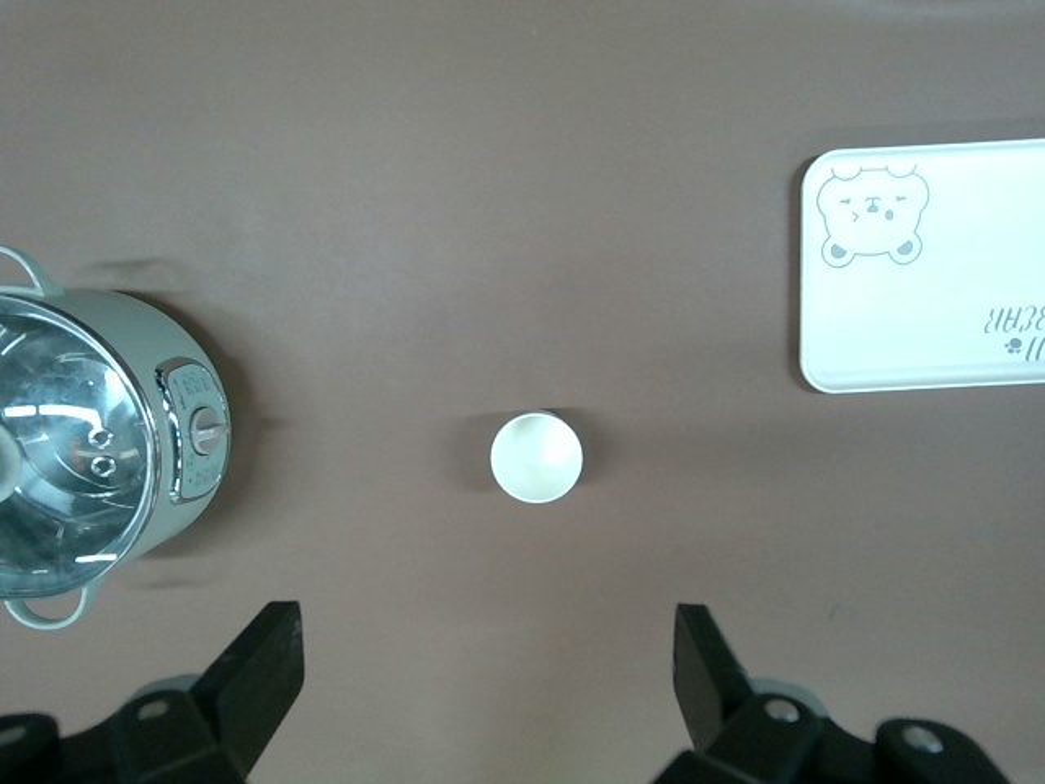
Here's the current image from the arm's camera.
- distance from the pot located at column 115, row 404 to the cup located at column 534, row 453: 0.366 m
- true width of the cup located at column 534, row 453: 0.080 m
- distance camera to the pot located at column 115, row 404: 0.543 m
